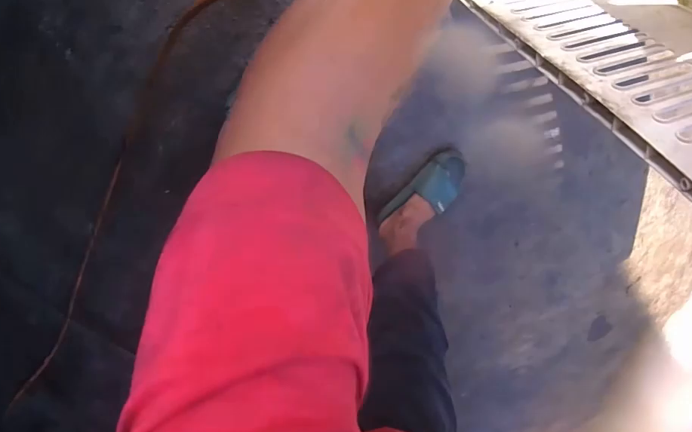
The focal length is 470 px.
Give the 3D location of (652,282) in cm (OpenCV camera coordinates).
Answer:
(117.6, 25.7, 151.7)

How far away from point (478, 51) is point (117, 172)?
2.762 feet

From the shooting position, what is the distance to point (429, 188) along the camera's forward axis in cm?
108.4

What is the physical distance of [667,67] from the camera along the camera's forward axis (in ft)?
1.493

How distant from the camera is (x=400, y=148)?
1.073 meters

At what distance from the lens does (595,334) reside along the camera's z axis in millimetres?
1651

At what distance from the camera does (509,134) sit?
1.071 meters

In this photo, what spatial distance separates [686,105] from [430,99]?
0.679m

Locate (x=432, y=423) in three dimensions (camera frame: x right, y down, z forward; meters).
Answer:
(0.115, 0.300, 0.618)

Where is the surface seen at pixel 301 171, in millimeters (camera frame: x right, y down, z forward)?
(-17, -17, 177)

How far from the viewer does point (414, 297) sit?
0.779 meters

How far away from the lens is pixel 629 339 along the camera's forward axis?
5.709 feet

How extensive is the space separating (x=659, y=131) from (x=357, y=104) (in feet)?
1.170

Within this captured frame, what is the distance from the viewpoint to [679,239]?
4.458ft

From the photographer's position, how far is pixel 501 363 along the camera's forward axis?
5.066 ft
